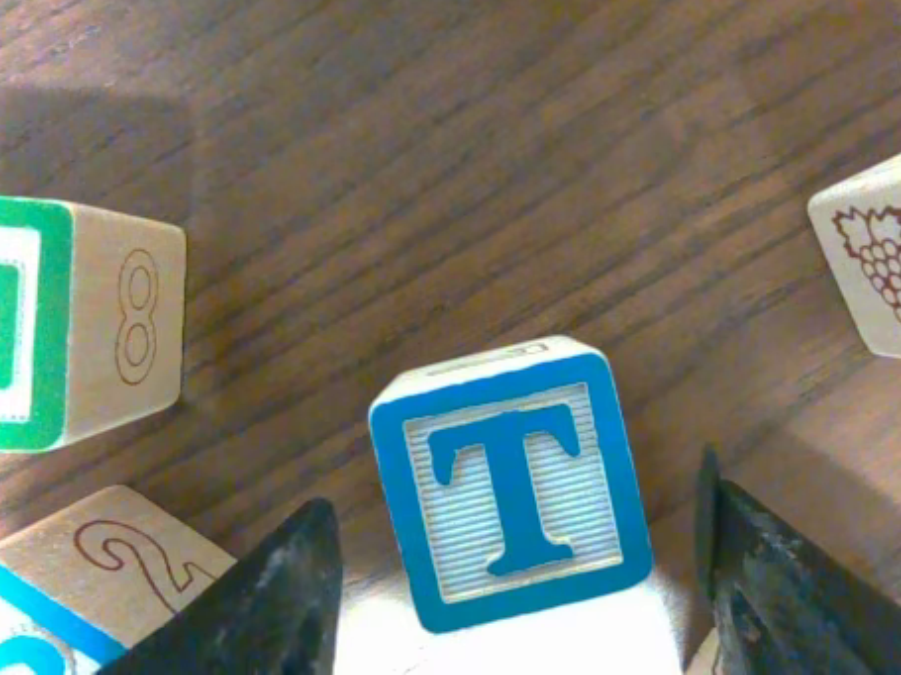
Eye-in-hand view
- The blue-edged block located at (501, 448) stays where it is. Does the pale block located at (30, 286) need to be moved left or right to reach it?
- right
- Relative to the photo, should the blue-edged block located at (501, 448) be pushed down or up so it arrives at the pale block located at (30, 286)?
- up
